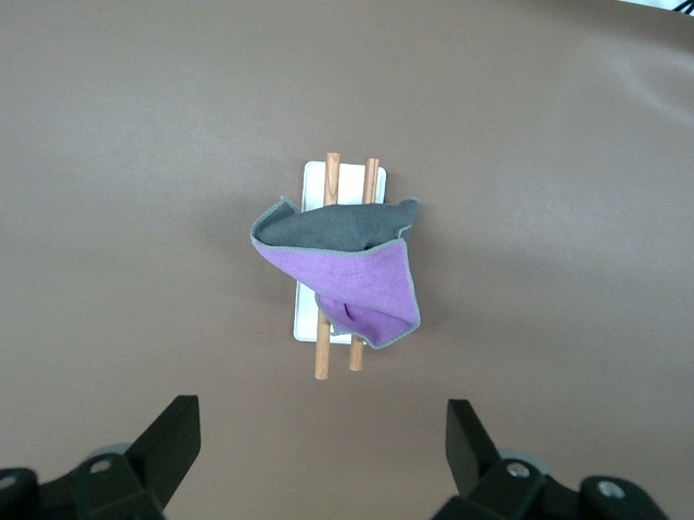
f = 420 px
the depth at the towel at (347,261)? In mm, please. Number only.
407
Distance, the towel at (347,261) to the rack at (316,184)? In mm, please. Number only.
182
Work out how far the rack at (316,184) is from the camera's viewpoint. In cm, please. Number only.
55
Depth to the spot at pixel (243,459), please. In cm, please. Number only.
61
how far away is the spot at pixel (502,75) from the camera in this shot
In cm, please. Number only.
55
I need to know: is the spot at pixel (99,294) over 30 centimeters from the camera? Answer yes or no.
yes
